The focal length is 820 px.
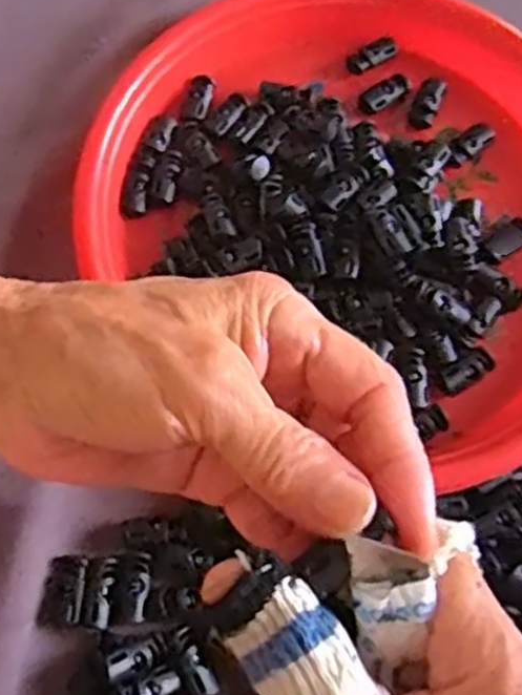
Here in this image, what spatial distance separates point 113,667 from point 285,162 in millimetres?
235

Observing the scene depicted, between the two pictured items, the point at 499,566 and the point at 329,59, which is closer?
the point at 499,566

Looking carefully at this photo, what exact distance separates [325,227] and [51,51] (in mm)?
172

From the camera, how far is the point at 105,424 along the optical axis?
0.20 metres

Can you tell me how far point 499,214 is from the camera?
406 mm

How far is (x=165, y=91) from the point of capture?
40.1 centimetres

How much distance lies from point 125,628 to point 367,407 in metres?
0.18

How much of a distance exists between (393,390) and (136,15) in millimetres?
289

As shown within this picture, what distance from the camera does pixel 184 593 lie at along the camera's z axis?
348mm

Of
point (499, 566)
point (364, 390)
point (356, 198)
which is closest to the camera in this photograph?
point (364, 390)

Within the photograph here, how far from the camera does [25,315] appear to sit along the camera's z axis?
211 millimetres

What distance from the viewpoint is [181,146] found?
0.40m

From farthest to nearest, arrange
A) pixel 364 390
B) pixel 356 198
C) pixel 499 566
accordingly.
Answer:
pixel 356 198 → pixel 499 566 → pixel 364 390

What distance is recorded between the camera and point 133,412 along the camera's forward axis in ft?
0.66

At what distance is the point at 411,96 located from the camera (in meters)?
0.42

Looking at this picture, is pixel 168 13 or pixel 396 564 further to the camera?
pixel 168 13

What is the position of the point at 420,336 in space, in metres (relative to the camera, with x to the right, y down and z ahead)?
(0.073, -0.006, 0.377)

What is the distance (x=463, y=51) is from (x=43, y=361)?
0.30 meters

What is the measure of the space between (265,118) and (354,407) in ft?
0.74

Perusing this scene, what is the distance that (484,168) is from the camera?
41.4 cm

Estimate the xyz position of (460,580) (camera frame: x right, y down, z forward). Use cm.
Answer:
(4.8, 5.6, 20.7)

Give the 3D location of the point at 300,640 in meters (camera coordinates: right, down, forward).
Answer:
(0.009, 0.065, 0.191)
